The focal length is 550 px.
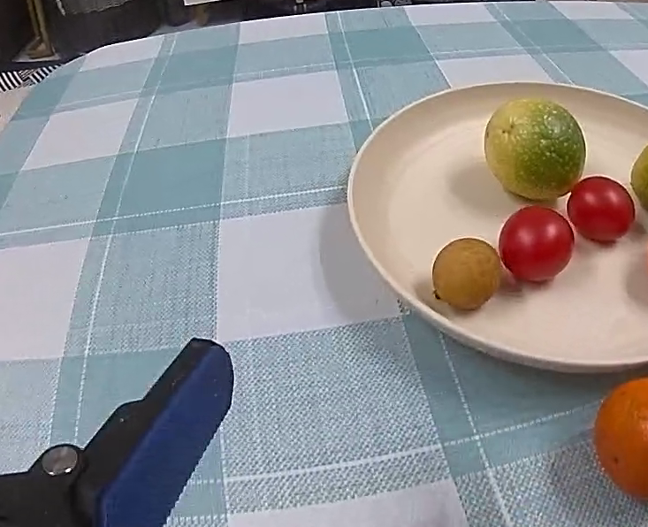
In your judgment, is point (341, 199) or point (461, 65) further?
point (461, 65)

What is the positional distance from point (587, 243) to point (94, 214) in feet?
0.85

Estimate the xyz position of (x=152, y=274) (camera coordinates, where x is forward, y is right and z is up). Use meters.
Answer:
(0.251, -0.082, -0.007)

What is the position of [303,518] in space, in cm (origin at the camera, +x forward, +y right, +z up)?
(16.7, -1.1, -8.4)

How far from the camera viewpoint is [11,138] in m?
0.36

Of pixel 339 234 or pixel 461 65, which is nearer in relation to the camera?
pixel 339 234

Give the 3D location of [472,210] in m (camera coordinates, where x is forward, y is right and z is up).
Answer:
(0.253, 0.071, 0.025)

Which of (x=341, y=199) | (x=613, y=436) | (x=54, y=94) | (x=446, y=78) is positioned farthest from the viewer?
(x=54, y=94)

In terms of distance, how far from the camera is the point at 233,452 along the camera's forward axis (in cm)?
18.6

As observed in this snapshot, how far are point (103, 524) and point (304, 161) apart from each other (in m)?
0.25

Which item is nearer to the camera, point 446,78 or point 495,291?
point 495,291

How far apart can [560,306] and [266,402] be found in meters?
0.12

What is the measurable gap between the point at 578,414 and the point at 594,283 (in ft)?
0.21

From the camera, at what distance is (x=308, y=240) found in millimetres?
256

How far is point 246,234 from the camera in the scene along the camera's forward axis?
0.865ft

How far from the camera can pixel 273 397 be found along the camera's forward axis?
0.20 meters

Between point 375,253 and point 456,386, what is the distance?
6.1 centimetres

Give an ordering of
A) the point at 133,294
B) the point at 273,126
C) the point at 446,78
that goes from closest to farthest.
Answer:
the point at 133,294
the point at 273,126
the point at 446,78

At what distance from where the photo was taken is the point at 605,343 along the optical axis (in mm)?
190

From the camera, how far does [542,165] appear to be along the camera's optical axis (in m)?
0.22

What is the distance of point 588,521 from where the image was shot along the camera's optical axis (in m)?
0.15

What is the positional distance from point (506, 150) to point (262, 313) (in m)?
0.13

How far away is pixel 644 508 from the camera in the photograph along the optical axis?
0.479ft
